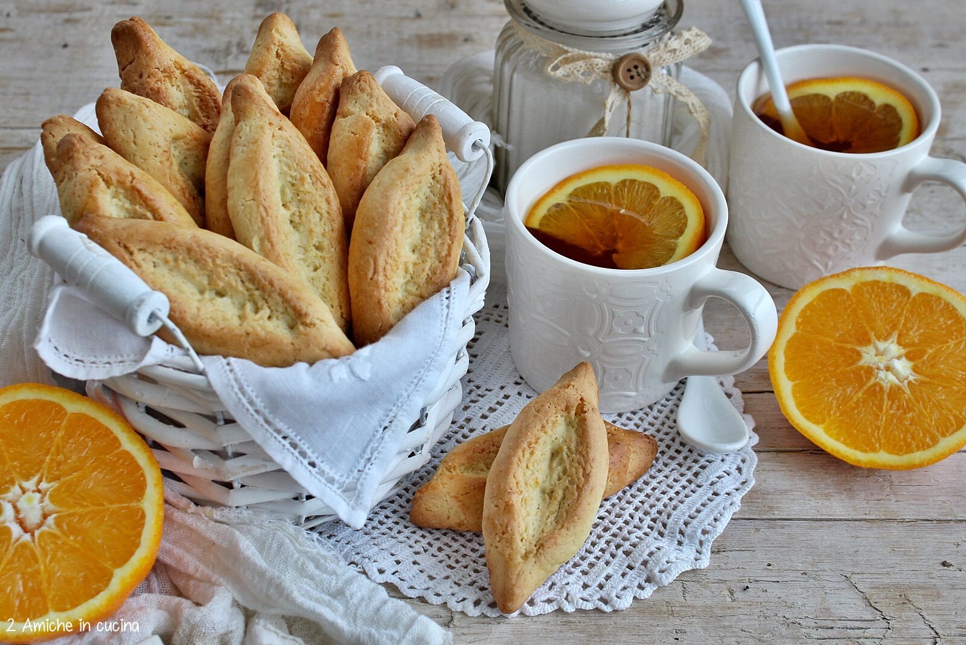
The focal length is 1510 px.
Planning a pinch grasp on the white crochet doily at (622, 524): how wide is it? [centimetres] 16.9
I'm about to grab the white wicker basket at (227, 443). How wide is it? [centimetres] 16.4
For my lab report, what is the width of the pile of biscuits at (264, 193)? [centimetres] 15.9
How long is the elongated biscuit at (223, 293) from one end to the other? [centimetres] 10.2
Quick check: width of the elongated biscuit at (223, 293)? [centimetres] 3.9
